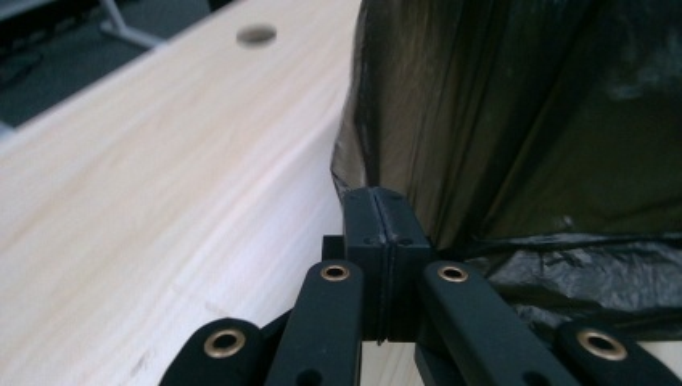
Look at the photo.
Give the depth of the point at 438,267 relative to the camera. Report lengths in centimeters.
approximately 7.3 cm

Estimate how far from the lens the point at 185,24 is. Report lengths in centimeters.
approximately 183.8 cm

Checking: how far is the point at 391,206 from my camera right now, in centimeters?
approximately 9.8 cm

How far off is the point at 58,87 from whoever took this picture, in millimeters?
approximately 1515 mm

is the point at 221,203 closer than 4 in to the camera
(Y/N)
N

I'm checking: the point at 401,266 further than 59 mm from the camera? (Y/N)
Y

